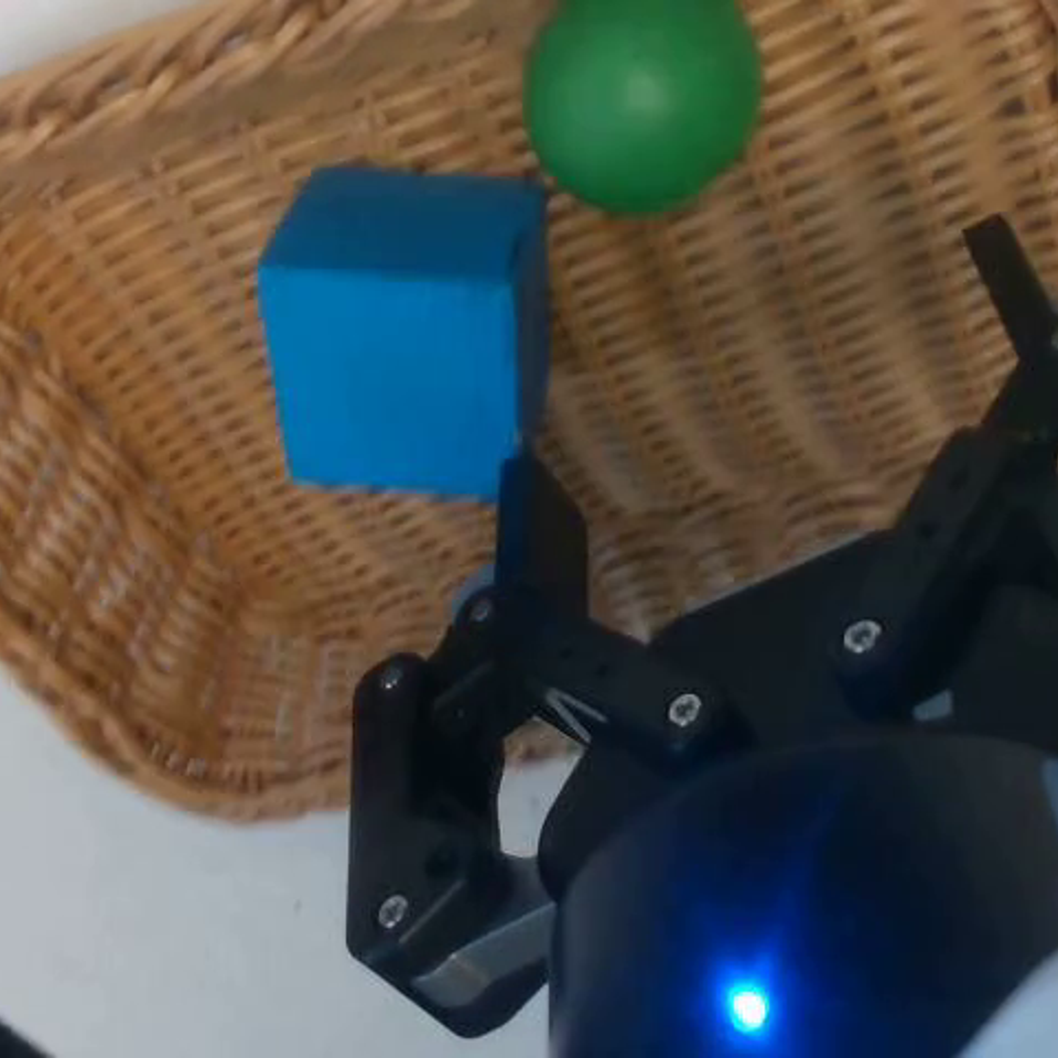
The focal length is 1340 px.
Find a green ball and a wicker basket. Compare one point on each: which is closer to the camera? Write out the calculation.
Green ball: at (640, 87), depth ≈ 23.1 cm
Wicker basket: at (772, 347), depth ≈ 31.5 cm
Comparison: 23.1 < 31.5
Closer to the camera: green ball
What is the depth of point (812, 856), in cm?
11.2
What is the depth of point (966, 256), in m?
0.297
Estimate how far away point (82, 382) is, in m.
0.340
